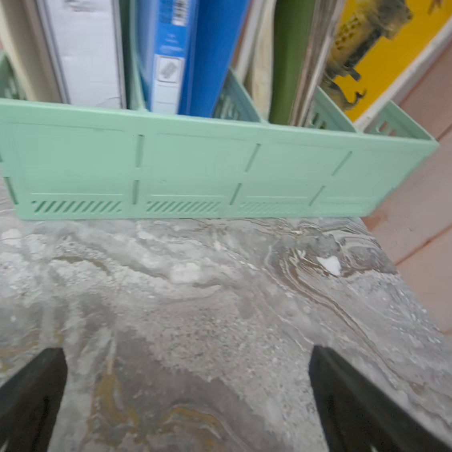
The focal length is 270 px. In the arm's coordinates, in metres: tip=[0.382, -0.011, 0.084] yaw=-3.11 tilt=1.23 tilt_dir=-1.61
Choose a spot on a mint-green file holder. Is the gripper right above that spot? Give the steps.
Mint-green file holder: pixel (194, 170)
Spot straight below the gripper: (165, 405)
Gap right in the image ≈ 0.005 m
Gap up in the image ≈ 0.119 m
Image right, in the arm's axes = (cos(yaw), sin(yaw)) = (cos(-3.11), sin(-3.11)) = (-1.000, -0.032)
Image up, in the arm's axes = (-sin(yaw), cos(yaw)) = (0.032, -1.000)
Move = gap right × image right + gap up × image up = 0.005 × (-1.000, -0.032) + 0.119 × (0.032, -1.000) = (-0.001, -0.119) m
Target = tip + move = (0.382, -0.011) + (-0.001, -0.119) = (0.381, -0.130) m
Length of the move = √((-0.001)² + (-0.119)²) = 0.119 m
Lined up (within 0.02 m)? 0.119 ≥ 0.02, so no
